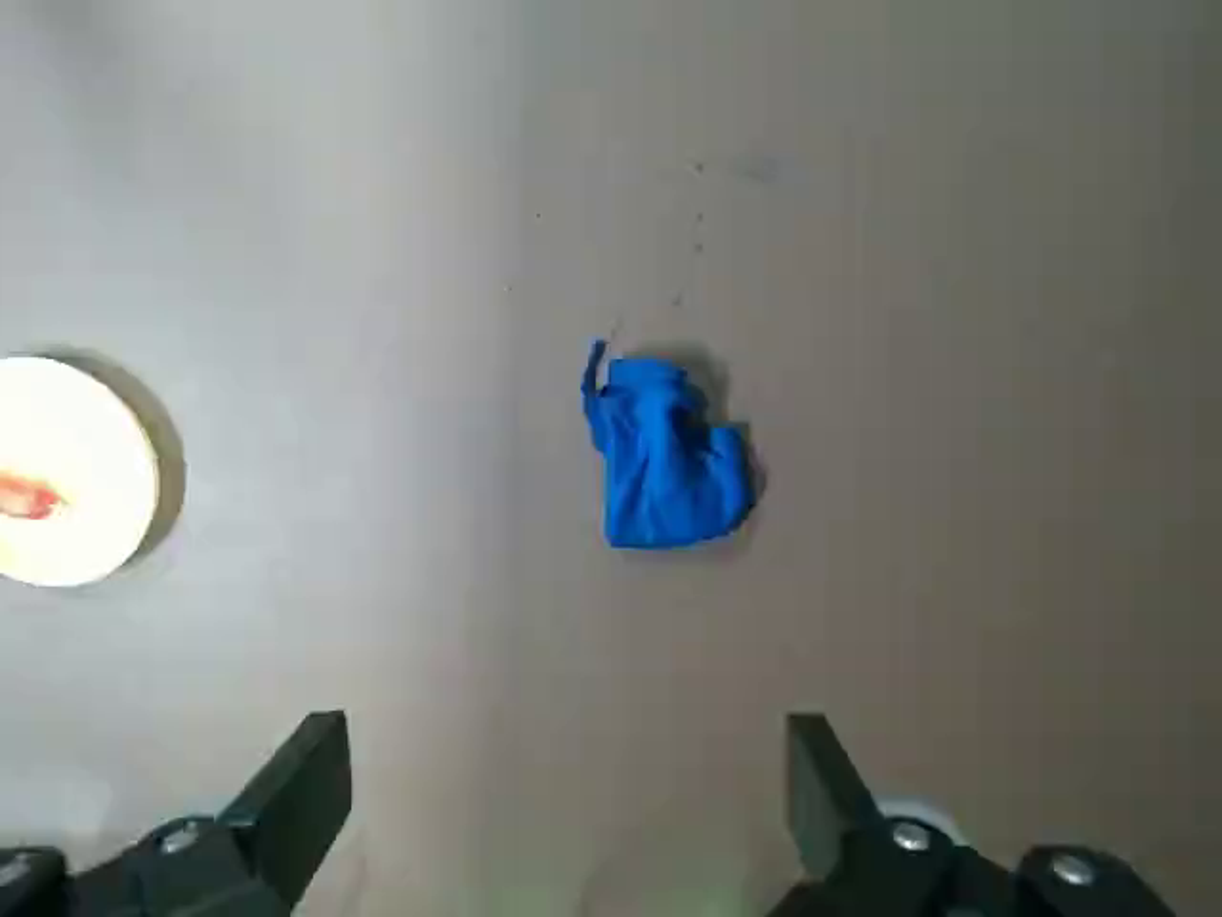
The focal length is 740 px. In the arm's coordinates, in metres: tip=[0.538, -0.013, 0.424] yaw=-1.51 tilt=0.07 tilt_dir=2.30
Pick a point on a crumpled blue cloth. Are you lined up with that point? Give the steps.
Crumpled blue cloth: pixel (665, 455)
Where the gripper would land: (631, 450)
Gap right in the picture: about 0.025 m
Gap up in the picture: about -0.002 m
Picture right, in the arm's axes = (cos(yaw), sin(yaw)) = (cos(-1.51), sin(-1.51)) = (0.061, -0.998)
Picture up, in the arm's axes = (-sin(yaw), cos(yaw)) = (0.998, 0.061)
Move = gap right * picture right + gap up * picture up = 0.025 * (0.061, -0.998) + (-0.002) * (0.998, 0.061) = (0.000, -0.025) m
Goal = tip + move = (0.538, -0.013) + (0.000, -0.025) = (0.538, -0.038) m
Length of the move = sqrt(0.000^2 + (-0.025)^2) = 0.025 m
Lined up (within 0.02 m)? 0.025 >= 0.02, so no
